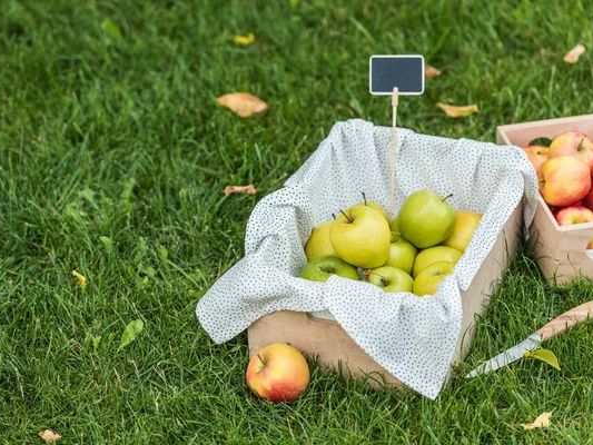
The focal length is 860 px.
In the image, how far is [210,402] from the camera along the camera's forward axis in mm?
2328

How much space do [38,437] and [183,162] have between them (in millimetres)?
1240

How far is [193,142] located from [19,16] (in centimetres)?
127

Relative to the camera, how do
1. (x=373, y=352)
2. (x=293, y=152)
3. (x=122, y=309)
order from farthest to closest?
(x=293, y=152), (x=122, y=309), (x=373, y=352)

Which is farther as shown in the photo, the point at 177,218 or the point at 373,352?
the point at 177,218

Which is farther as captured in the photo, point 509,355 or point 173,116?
point 173,116

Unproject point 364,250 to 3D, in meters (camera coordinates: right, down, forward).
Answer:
(0.19, 0.08, 2.36)

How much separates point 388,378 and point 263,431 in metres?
0.36

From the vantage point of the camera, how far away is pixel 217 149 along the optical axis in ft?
10.7

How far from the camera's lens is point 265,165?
10.4 ft

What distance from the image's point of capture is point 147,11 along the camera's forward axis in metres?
4.01

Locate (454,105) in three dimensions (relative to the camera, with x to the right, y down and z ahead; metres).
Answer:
(0.62, -0.46, 3.39)

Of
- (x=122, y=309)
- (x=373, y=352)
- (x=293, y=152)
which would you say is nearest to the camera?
(x=373, y=352)

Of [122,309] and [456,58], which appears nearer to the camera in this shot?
[122,309]

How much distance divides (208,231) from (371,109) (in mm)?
888

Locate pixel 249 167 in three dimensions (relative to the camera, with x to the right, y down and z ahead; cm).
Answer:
(-17, -20, 314)

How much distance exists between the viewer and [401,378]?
7.17 feet

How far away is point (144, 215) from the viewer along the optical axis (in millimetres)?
3068

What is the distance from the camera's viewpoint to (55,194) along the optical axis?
10.2ft

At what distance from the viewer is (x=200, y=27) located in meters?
3.89

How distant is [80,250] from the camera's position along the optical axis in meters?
2.87

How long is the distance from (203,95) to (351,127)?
971 millimetres

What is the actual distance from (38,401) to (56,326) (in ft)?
0.93
